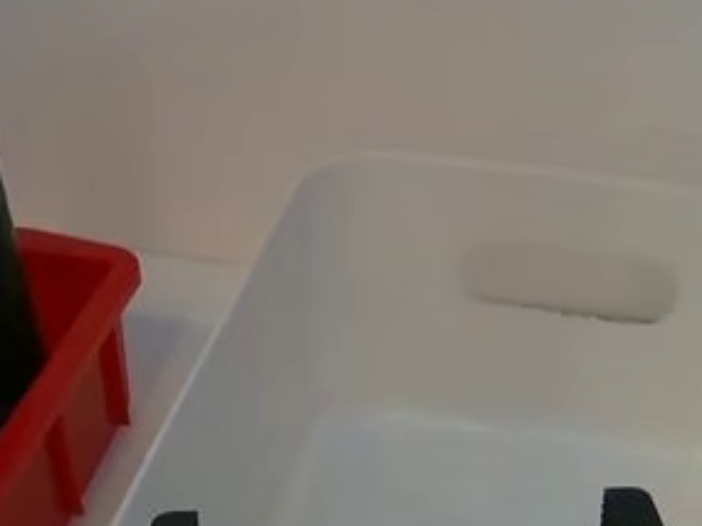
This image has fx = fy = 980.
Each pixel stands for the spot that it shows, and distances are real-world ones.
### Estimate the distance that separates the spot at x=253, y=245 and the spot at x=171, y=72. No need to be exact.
0.10 meters

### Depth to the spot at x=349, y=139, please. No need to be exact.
0.43 meters

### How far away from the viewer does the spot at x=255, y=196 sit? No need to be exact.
0.46 meters

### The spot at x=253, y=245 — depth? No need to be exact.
0.48 meters

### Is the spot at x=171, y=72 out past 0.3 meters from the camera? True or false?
true

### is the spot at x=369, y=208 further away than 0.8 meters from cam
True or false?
false

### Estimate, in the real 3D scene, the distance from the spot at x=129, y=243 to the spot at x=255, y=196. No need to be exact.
0.08 meters

